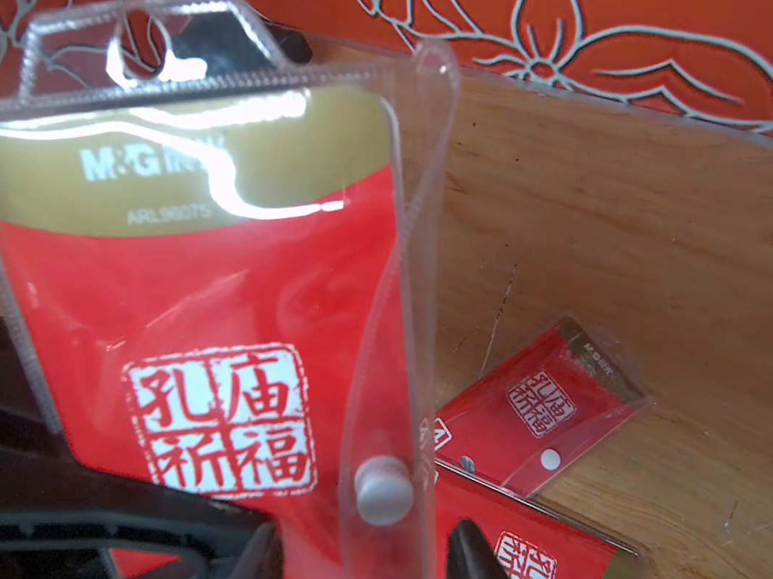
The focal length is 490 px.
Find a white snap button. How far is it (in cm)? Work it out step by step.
Position in the image: (384, 486)
Edge pixels: (380, 456), (388, 525)
Size in pixels = √((388 - 380)² + (525 - 456)²) = 69 px
Actual size ≈ 1.5 cm
Distance from the camera = focal length × actual size / size in pixels = 490 × 1.5 / 69 = 10.7 cm
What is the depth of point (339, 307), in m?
0.093
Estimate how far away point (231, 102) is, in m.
0.077
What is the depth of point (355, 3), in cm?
60.4
